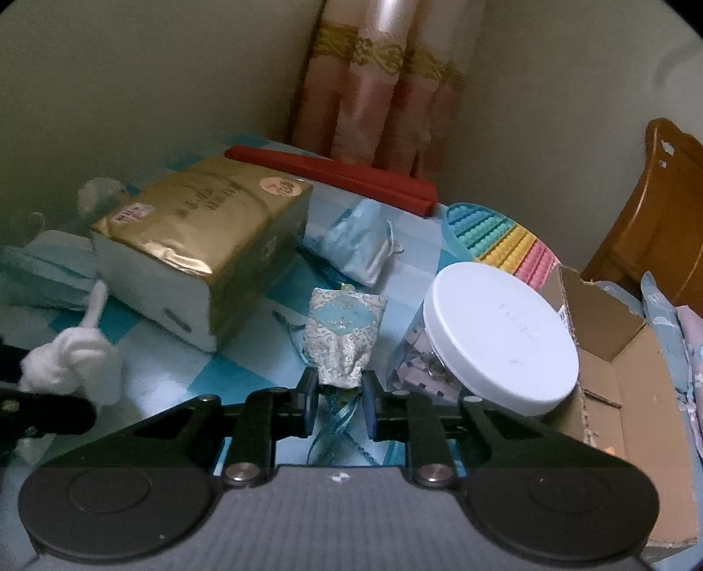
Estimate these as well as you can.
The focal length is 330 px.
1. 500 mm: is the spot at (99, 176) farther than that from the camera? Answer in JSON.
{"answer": false}
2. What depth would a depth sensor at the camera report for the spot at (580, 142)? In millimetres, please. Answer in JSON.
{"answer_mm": 740}
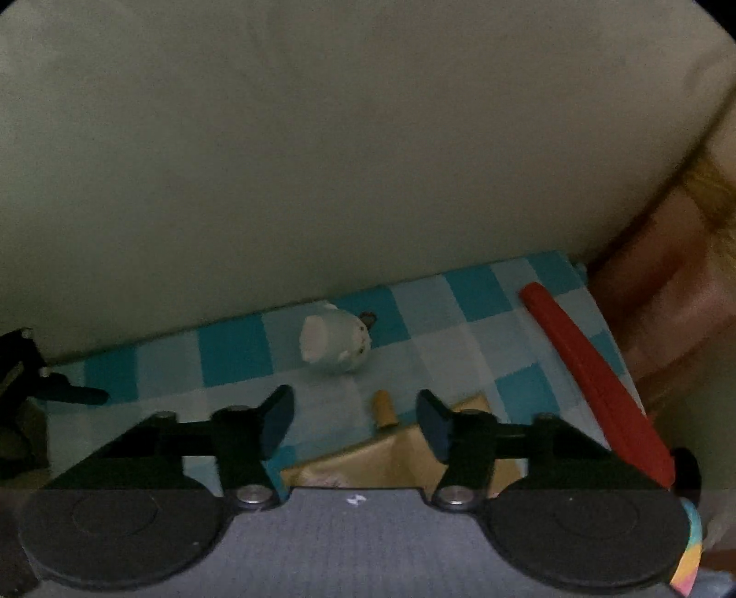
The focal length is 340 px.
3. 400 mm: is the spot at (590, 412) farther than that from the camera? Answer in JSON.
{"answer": false}
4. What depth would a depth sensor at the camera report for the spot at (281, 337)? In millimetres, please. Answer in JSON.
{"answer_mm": 265}
